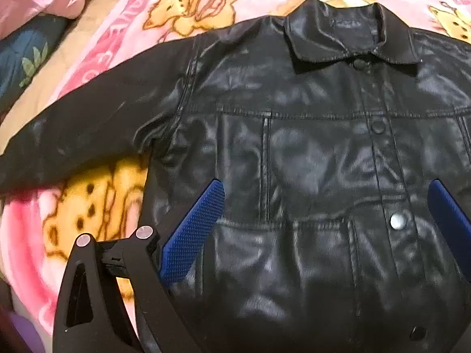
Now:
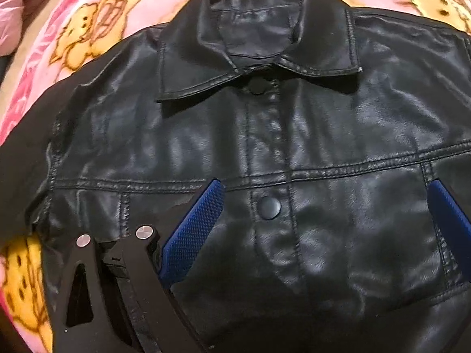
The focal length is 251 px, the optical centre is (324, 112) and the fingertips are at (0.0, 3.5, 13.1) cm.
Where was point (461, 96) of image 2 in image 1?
out of view
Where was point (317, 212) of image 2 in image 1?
[403, 134]
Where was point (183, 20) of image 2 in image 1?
[302, 16]
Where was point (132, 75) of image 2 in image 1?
[261, 44]
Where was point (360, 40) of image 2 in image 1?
[416, 46]
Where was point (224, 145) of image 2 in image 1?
[345, 93]
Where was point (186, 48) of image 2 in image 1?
[311, 33]
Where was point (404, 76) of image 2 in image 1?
[444, 69]
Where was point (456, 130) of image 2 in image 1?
out of view
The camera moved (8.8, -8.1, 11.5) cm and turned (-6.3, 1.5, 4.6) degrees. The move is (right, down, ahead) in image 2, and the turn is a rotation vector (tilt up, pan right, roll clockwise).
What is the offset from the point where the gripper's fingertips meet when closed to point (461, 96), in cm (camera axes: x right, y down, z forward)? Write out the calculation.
Match in image 1: out of view, so can't triangulate
Estimated depth ≈ 21.0 cm
Right of the camera ≈ 12.8 cm
Down from the camera ≈ -1.5 cm
From the fingertips = (right, down, depth) - fingertips = (12.8, -1.5, 21.0) - (0.0, 3.5, 13.1) = (12.8, -5.0, 7.9) cm
Between the fingers? no
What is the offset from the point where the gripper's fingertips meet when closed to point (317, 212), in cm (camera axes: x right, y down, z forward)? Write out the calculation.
Match in image 1: (403, 134)
Lens distortion: small
Without the rotation = (403, 134) rotated by (6.3, -1.5, -4.6) degrees = (396, 100)
Parallax in y = 100 - 212 = -112 px
Pixels from centre = 100 - 112 = -12 px
Depth = (focal length × move down - pixels from centre × move ahead) / parallax = (251 × (-8.1) - (-12) × 11.5) / (-112) = (-2033.1 - (-138)) / (-112) = -1895.1 / (-112) = 16.9 cm
Right of the camera ≈ -0.5 cm
Down from the camera ≈ 7.1 cm
From the fingertips = (right, down, depth) - fingertips = (-0.5, 7.1, 16.9) - (0.0, 3.5, 13.1) = (-0.5, 3.6, 3.8) cm
Between the fingers? no
